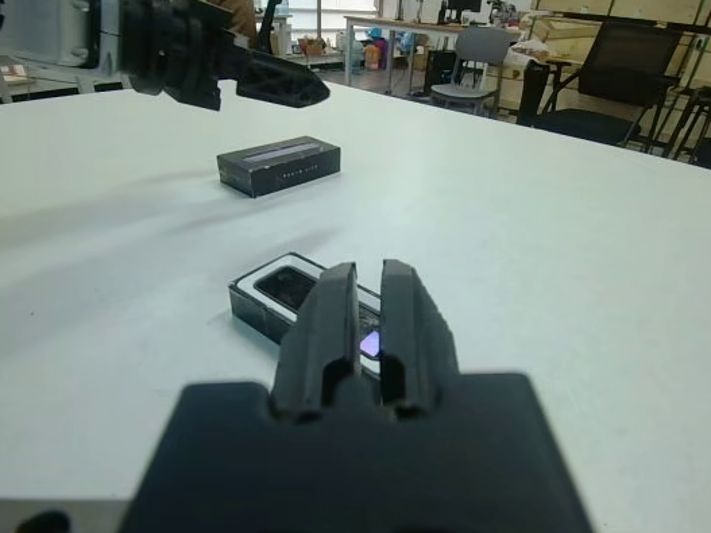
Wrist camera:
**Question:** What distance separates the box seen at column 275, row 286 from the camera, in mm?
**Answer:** 223 millimeters.

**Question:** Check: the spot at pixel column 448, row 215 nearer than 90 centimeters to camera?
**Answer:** Yes.

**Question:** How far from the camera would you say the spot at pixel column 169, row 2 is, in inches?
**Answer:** 11.5 inches.

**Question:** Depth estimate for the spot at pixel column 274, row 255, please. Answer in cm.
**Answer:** 29.1 centimeters.

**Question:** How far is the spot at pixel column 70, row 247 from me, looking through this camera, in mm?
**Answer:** 284 millimeters.

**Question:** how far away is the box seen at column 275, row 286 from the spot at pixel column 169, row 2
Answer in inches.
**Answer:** 8.9 inches.

